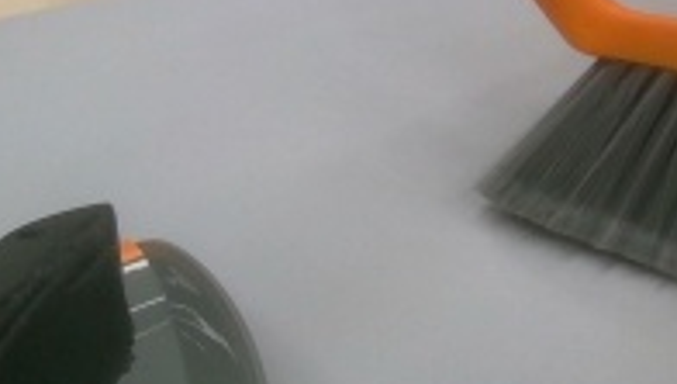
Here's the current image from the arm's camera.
foreground pick, point (564, 188) vs point (278, 153)	Point (564, 188)
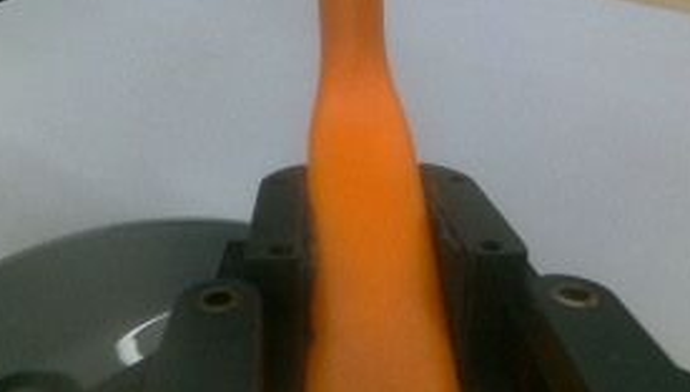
foreground pick, point (309, 38) vs the orange handle at (372, 204)	The orange handle at (372, 204)
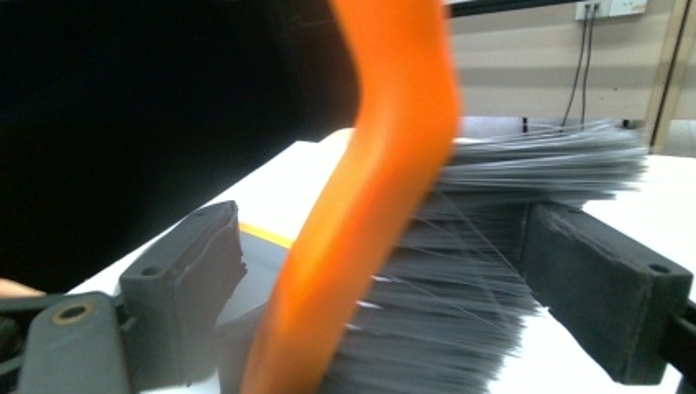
foreground pick, point (133, 148) vs point (253, 242)	Point (253, 242)
